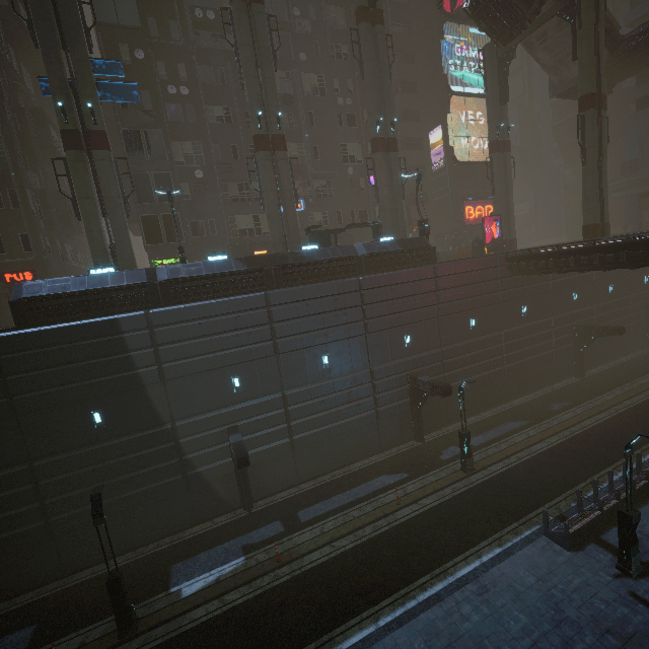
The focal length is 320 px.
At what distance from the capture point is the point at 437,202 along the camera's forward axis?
37.4 meters

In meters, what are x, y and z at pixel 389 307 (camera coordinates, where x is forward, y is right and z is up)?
(21.39, 4.31, 1.10)

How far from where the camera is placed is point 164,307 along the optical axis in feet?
54.6

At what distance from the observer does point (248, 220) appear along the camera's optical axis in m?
28.5

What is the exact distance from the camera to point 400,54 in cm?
3575

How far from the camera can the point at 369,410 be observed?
21422 mm

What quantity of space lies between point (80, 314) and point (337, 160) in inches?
998

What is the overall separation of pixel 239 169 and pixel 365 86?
11.9m

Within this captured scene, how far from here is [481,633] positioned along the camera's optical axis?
422 inches

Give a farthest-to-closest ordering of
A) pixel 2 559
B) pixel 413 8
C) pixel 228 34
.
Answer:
pixel 413 8
pixel 228 34
pixel 2 559

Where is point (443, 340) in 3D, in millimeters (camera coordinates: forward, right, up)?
(23641, 8681, -1145)

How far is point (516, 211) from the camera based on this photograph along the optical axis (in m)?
60.3

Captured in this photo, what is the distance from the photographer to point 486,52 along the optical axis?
93.9 feet

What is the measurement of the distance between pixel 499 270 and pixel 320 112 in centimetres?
2142

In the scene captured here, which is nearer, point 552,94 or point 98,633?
point 98,633

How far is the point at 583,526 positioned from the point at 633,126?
4700 centimetres

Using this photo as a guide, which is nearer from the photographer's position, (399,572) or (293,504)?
(399,572)

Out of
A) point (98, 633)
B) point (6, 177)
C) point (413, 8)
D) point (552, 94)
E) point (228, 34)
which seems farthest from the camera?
point (413, 8)

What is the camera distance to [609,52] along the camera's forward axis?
2602 cm

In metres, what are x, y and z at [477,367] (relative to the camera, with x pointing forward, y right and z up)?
(24.84, 11.68, -3.30)

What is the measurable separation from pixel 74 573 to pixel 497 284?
1222 inches

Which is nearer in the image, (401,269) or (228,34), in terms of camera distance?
(401,269)

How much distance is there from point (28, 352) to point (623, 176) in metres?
56.8
